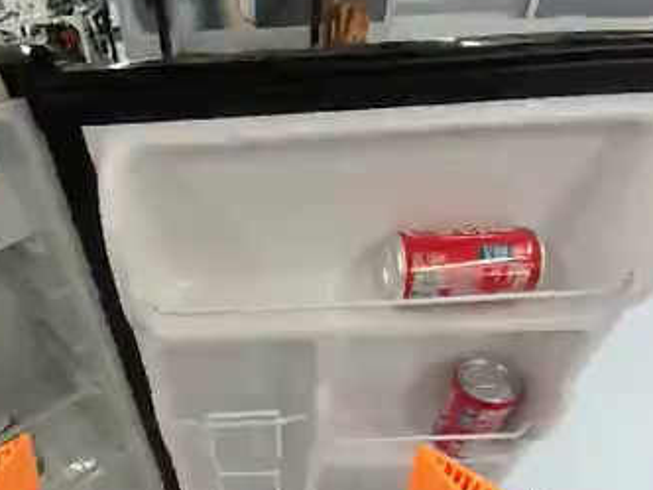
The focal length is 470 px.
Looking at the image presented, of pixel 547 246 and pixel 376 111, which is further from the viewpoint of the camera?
pixel 547 246

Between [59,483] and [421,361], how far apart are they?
59.7 centimetres

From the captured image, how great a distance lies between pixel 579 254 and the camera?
401mm

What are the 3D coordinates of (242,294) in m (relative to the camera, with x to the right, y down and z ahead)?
(-0.066, 0.039, 0.369)

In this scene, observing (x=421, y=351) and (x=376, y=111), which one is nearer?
(x=376, y=111)

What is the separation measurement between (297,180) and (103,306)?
0.227m

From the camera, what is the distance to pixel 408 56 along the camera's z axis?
30.8cm

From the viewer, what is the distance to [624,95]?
1.089 ft

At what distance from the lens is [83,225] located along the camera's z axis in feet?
1.179

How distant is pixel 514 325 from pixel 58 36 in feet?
9.238

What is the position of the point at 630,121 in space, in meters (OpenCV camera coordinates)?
(0.173, -0.067, 0.338)

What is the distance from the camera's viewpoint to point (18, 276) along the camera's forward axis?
1.995ft

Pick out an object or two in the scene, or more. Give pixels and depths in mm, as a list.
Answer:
- rail [335, 309]: 372 mm

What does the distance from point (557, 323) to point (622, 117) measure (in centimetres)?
14.4

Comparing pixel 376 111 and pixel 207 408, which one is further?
pixel 207 408

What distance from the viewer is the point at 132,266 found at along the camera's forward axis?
32.6cm

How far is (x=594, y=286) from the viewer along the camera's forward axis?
0.391 m

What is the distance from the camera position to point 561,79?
1.054 feet
